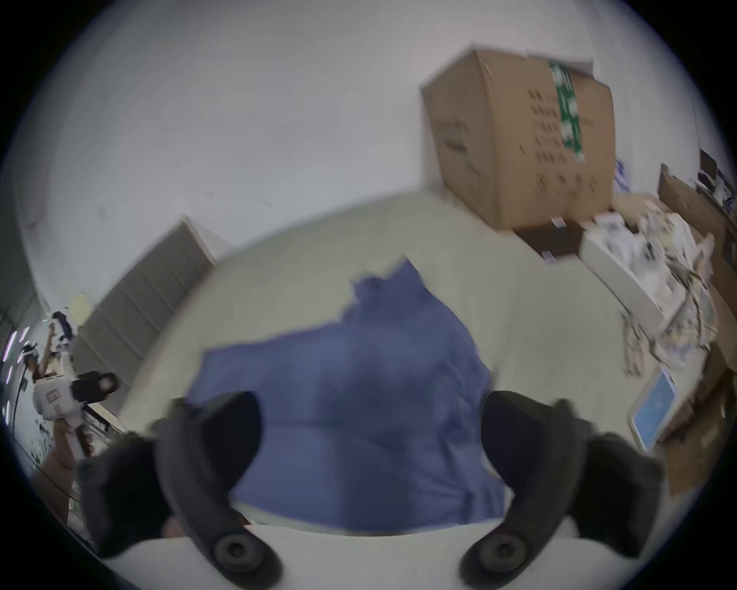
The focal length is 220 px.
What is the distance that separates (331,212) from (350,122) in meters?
0.47

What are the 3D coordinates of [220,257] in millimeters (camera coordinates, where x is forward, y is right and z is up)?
(1253, -1008, 260)

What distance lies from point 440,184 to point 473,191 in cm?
39.9

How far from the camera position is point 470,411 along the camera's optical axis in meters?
0.23

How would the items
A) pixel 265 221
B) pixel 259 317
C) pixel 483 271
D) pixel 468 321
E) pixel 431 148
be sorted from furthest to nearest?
1. pixel 265 221
2. pixel 431 148
3. pixel 259 317
4. pixel 483 271
5. pixel 468 321

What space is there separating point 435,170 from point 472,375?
103.2 centimetres

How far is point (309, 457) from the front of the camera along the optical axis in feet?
0.77

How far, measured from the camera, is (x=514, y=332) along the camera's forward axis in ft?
1.02

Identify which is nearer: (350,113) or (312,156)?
(350,113)

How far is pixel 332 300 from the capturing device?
1.690ft

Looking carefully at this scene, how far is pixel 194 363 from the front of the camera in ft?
1.61

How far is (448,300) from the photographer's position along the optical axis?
16.09 inches

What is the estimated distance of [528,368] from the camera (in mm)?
260

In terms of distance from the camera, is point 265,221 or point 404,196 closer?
point 404,196

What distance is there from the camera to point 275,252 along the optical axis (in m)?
0.89

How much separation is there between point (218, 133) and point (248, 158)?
9.80 inches

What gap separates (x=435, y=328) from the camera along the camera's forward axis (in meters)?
0.35

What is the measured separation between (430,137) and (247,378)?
118.5cm

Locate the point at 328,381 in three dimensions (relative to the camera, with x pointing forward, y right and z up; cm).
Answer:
(33.6, -6.6, -14.0)

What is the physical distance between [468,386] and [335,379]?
0.671 ft

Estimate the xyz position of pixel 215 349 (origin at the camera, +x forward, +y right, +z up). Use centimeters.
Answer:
(50.3, -42.9, -15.3)

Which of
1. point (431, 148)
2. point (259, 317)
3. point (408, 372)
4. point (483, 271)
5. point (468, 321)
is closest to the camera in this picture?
point (408, 372)

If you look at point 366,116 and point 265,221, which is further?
point 265,221
